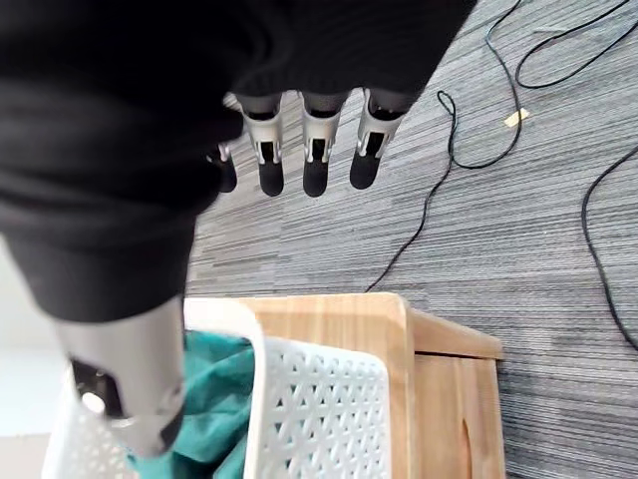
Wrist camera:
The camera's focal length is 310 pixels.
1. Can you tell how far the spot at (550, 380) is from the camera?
19.2 in.
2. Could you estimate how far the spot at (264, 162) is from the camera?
6.9 in.
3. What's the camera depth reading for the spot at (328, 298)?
10.5 in.
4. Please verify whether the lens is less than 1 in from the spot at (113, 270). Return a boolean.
False
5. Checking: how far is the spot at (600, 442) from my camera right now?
17.1 in.
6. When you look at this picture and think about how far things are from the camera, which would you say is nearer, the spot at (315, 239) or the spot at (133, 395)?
The spot at (133, 395).
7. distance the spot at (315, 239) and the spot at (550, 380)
23.0 in.
